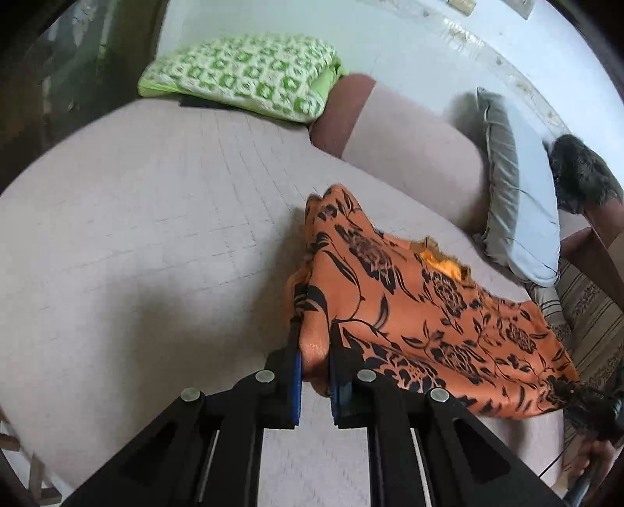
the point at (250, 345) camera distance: 21.6 cm.
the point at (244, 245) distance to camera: 28.6 cm.
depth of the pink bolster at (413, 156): 55.6 cm.
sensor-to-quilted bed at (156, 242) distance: 24.0 cm.
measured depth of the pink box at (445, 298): Pink box not found.
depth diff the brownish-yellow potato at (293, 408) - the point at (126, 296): Not in this picture.
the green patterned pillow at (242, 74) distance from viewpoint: 42.9 cm.
